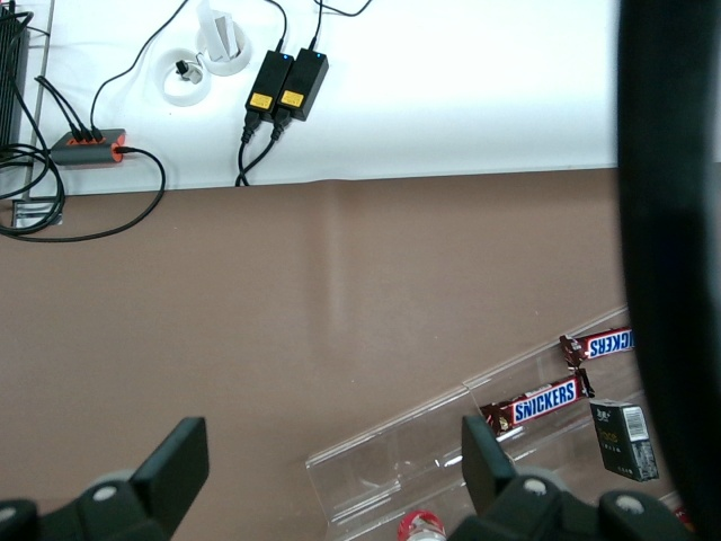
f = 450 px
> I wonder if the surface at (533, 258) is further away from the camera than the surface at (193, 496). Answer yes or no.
yes
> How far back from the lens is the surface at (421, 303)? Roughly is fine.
around 60 cm
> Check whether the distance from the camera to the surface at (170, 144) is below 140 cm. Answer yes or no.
yes
